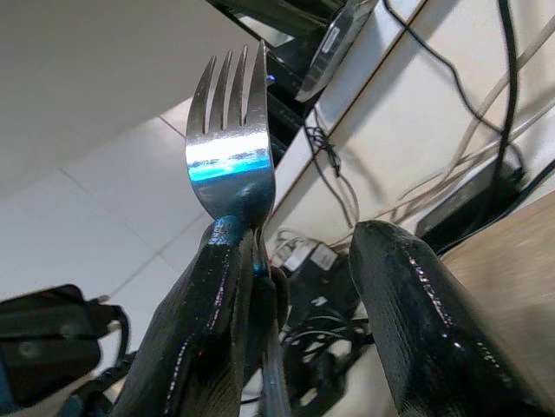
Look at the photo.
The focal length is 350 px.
farthest of pixel (323, 164) and pixel (427, 153): pixel (323, 164)
depth at pixel (151, 227) (mm): 770
distance pixel (323, 164) to pixel (427, 153) (mm): 161
depth reading for pixel (339, 67) (mm): 417
camera range to pixel (548, 213) (mm): 286
distance camera to pixel (501, 210) (mm): 360
